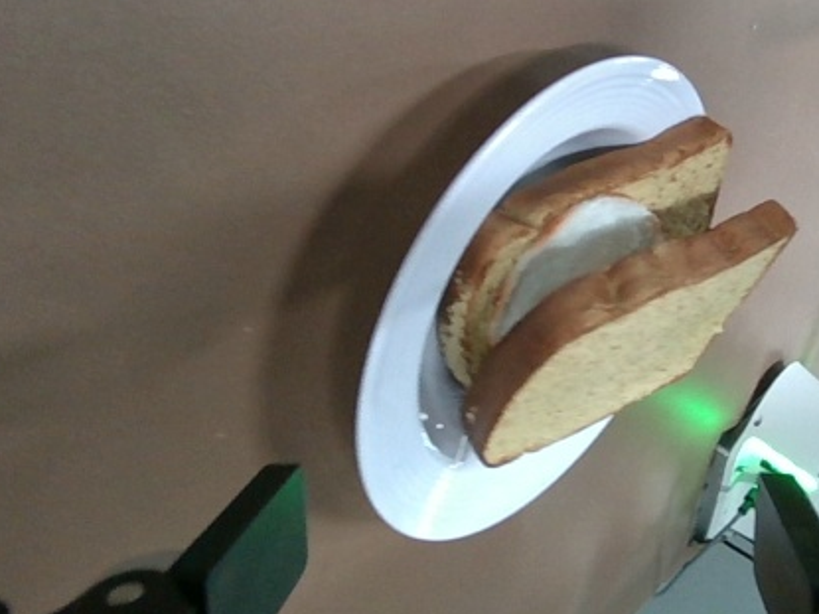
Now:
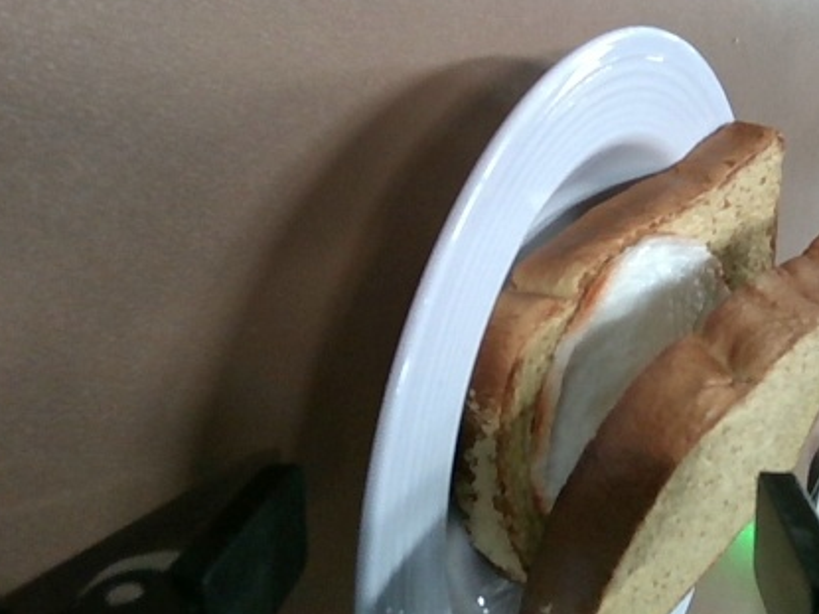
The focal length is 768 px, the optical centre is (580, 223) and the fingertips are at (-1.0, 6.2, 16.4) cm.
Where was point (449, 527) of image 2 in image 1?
[428, 350]
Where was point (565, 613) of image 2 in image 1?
[484, 414]
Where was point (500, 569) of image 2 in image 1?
[459, 382]
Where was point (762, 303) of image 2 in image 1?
[653, 262]
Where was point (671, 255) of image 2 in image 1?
[617, 210]
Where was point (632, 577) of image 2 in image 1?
[527, 405]
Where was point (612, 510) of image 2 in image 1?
[519, 363]
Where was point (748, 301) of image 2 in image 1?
[644, 259]
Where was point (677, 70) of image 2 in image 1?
[656, 82]
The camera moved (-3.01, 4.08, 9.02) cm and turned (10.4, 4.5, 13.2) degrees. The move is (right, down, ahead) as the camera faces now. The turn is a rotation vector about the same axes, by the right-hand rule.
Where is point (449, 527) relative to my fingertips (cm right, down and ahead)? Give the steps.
Same point in image 1: (428, 350)
Lens distortion: small
Corrected for the turn = (428, 350) rotated by (-10.4, -4.5, -13.2) degrees = (407, 544)
Shift in x = 407 - 449 = -42 px
Pixels from centre = 407 - 580 = -173 px
Depth = (focal length · move right - pixels from centre · move ahead) / shift = (768 · (-3.01) - (-173) · 9.02) / (-42) = (-2311.68 - (-1560.46)) / (-42) = -751.22 / (-42) = 17.9 cm
Right of the camera = (x - centre x) · depth / focal length = (449 - 580) · 17.9 / 768 = -3.1 cm
Down from the camera = (y - centre y) · depth / focal length = (527 - 223) · 17.9 / 768 = 7.1 cm
From the fingertips = (right, down, depth) - fingertips = (-3.1, 7.1, 17.9) - (-1.0, 6.2, 16.4) = (-2.1, 0.9, 1.5) cm
Between the fingers? maybe
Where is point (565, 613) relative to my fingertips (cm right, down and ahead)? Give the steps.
Same point in image 1: (484, 414)
Lens distortion: small
Corrected for the turn = (484, 414) rotated by (-10.4, -4.5, -13.2) degrees = (481, 599)
Shift in x = 481 - 565 = -84 px
Pixels from centre = 481 - 580 = -99 px
Depth = (focal length · move right - pixels from centre · move ahead) / shift = (768 · (-3.01) - (-99) · 9.02) / (-84) = (-2311.68 - (-892.98)) / (-84) = -1418.7 / (-84) = 16.9 cm
Right of the camera = (x - centre x) · depth / focal length = (565 - 580) · 16.9 / 768 = -0.3 cm
Down from the camera = (y - centre y) · depth / focal length = (613 - 223) · 16.9 / 768 = 8.6 cm
From the fingertips = (right, down, depth) - fingertips = (-0.3, 8.6, 16.9) - (-1.0, 6.2, 16.4) = (0.7, 2.4, 0.5) cm
Between the fingers? no
